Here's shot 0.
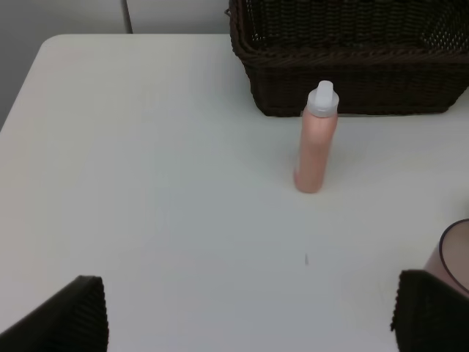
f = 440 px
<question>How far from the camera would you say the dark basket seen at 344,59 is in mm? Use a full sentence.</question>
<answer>Relative to the camera, the dark basket seen at 344,59 sits at a depth of 459 millimetres.</answer>
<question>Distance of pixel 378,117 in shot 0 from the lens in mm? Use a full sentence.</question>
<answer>Measured from the camera, pixel 378,117 in shot 0 is 543 millimetres away.</answer>
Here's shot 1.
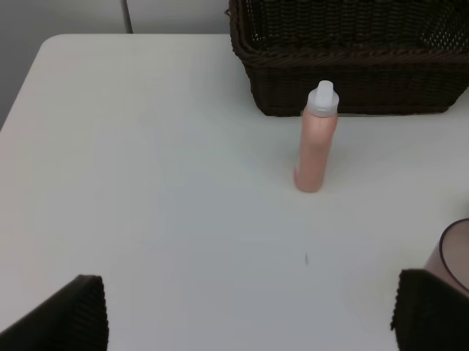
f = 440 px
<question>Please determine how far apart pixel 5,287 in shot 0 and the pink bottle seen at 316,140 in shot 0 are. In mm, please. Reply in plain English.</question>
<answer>Straight-line distance, pixel 5,287 in shot 0 to the pink bottle seen at 316,140 in shot 0: 307 millimetres.</answer>
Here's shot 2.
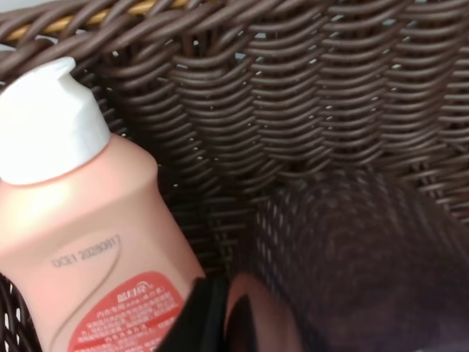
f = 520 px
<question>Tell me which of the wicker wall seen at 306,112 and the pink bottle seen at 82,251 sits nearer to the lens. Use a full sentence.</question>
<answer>Between the wicker wall seen at 306,112 and the pink bottle seen at 82,251, the one closer to the camera is the pink bottle.</answer>
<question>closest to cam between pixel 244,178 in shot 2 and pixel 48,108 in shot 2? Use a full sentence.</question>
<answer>Of pixel 244,178 in shot 2 and pixel 48,108 in shot 2, the lower depth value goes to pixel 48,108 in shot 2.</answer>
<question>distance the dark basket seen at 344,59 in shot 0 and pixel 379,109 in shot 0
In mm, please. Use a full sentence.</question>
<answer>Going straight from the dark basket seen at 344,59 in shot 0 to pixel 379,109 in shot 0 covers 102 millimetres.</answer>
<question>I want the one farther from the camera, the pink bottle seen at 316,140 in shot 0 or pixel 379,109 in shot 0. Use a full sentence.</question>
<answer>From the camera's viewpoint, the farther of the pink bottle seen at 316,140 in shot 0 and pixel 379,109 in shot 0 is pixel 379,109 in shot 0.</answer>
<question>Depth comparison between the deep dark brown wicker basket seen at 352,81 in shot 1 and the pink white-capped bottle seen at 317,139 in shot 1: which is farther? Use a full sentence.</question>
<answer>Between the deep dark brown wicker basket seen at 352,81 in shot 1 and the pink white-capped bottle seen at 317,139 in shot 1, the greater distance from the camera belongs to the deep dark brown wicker basket.</answer>
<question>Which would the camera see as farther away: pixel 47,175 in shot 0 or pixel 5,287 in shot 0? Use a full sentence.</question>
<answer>Ranking pixel 47,175 in shot 0 and pixel 5,287 in shot 0 by depth, the farther comes out as pixel 47,175 in shot 0.</answer>
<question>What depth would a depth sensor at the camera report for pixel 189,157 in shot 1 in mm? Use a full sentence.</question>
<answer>The camera is separated from pixel 189,157 in shot 1 by 500 millimetres.</answer>
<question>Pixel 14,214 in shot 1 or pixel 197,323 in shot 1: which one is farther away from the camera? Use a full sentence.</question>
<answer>Seen from the camera, of pixel 14,214 in shot 1 and pixel 197,323 in shot 1 the further one is pixel 14,214 in shot 1.</answer>
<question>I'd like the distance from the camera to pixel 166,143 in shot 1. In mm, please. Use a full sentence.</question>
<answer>Measured from the camera, pixel 166,143 in shot 1 is 513 millimetres away.</answer>
